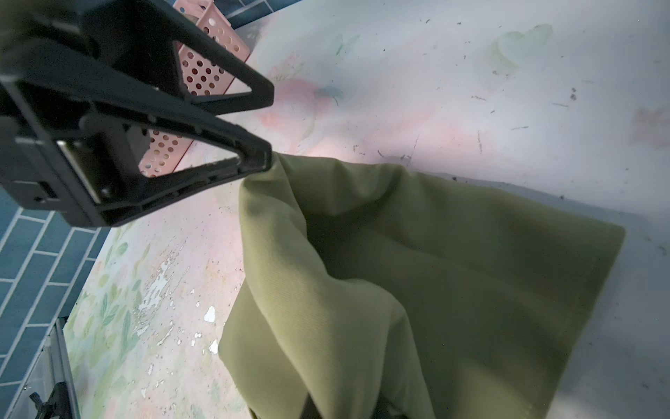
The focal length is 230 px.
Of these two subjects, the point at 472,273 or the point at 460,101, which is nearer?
the point at 472,273

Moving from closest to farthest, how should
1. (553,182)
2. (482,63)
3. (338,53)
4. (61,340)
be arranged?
1. (553,182)
2. (482,63)
3. (338,53)
4. (61,340)

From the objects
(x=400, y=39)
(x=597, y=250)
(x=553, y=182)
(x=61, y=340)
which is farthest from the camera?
(x=61, y=340)

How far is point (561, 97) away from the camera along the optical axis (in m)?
0.16

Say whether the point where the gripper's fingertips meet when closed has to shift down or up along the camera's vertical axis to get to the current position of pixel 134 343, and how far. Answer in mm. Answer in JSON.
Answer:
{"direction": "down", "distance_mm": 120}

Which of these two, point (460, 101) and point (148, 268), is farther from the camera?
point (148, 268)

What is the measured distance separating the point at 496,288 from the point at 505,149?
0.09m

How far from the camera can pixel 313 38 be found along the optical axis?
0.34 meters

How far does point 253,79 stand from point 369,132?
12.1 cm

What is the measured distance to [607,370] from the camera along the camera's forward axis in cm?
11.3

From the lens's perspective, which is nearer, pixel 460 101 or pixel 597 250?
pixel 597 250

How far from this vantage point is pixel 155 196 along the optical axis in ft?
0.30

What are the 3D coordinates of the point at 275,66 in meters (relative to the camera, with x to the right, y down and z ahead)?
(-0.101, -0.223, 0.368)

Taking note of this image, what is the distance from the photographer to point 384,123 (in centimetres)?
22.7

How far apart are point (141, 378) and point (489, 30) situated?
1.751ft

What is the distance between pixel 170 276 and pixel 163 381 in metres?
0.13

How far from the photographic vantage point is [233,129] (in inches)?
3.65

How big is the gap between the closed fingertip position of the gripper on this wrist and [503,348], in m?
0.10

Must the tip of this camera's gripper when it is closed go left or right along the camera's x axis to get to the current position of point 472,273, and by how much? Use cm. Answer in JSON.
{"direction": "right", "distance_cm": 8.2}

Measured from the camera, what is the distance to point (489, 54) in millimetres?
193

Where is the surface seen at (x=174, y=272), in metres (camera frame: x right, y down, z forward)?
(-0.243, 0.073, 0.344)

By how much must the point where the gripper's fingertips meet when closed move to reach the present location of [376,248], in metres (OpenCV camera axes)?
(0.028, -0.030, 0.083)

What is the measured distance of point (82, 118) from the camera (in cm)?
7.0

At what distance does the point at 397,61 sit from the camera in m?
0.24

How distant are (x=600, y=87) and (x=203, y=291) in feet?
1.32

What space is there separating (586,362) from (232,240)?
31.7 cm

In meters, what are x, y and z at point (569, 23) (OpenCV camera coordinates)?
(0.163, -0.131, 0.169)
